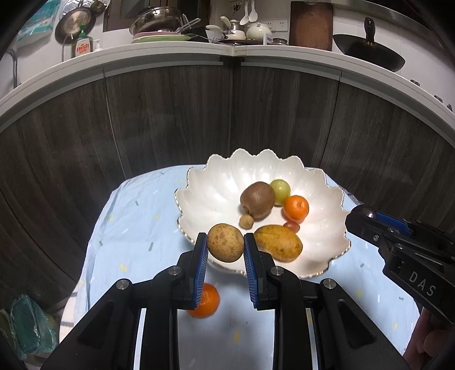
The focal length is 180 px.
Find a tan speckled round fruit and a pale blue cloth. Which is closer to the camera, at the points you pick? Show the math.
Tan speckled round fruit: pixel (225, 239), depth: about 10.6 cm
Pale blue cloth: pixel (136, 239), depth: about 25.9 cm
Comparison: 10.6 < 25.9
Closer: tan speckled round fruit
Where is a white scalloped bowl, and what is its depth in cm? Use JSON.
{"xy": [209, 201], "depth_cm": 31.8}
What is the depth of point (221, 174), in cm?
34.8
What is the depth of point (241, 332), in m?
0.16
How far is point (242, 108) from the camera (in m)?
0.59
